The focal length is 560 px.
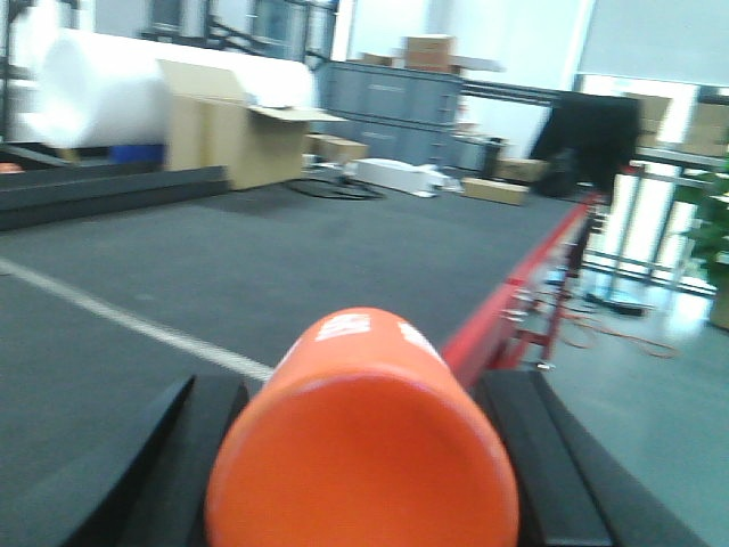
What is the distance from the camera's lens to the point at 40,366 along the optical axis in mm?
665

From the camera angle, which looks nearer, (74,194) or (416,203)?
(74,194)

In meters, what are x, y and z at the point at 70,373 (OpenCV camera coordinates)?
(-0.322, 0.144, 0.659)

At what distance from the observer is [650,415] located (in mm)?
2289

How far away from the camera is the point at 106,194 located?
1298mm

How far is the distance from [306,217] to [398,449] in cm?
144.3

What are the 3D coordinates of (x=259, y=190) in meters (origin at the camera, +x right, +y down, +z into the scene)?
(-0.279, -0.177, 1.737)

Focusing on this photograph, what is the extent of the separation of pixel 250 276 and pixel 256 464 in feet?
3.208

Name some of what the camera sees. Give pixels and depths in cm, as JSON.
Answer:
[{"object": "orange rounded cylinder", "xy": [365, 422], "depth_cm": 8.9}]

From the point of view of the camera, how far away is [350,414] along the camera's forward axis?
8.9cm

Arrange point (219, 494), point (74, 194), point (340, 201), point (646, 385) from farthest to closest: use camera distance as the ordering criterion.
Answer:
point (646, 385) > point (340, 201) > point (74, 194) > point (219, 494)

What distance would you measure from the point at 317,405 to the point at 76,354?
0.704 m

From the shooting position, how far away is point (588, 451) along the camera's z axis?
95 millimetres

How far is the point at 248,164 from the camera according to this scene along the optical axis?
65.70 inches

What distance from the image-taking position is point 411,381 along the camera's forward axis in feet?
0.291

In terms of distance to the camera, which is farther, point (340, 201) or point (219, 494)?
point (340, 201)

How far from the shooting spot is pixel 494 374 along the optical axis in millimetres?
113

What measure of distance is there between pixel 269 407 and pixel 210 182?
1.554 m
